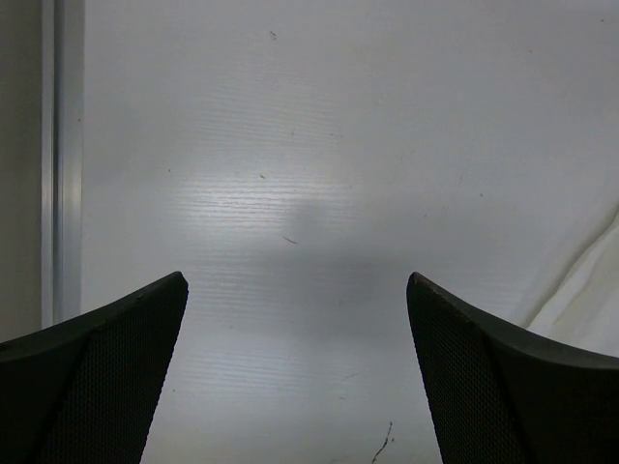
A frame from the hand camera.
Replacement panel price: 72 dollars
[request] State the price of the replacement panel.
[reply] 72 dollars
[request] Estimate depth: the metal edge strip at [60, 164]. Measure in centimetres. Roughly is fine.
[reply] roughly 33 cm
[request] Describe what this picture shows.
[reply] Two black gripper fingers reach over a pale, scuffed flat surface, with a strip along the left side and something white and creased at the right edge.
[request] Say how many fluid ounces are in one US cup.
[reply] 8 fluid ounces
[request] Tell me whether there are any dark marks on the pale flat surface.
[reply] Yes, there are a few small dark marks on it.
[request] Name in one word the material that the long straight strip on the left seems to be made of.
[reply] Metal
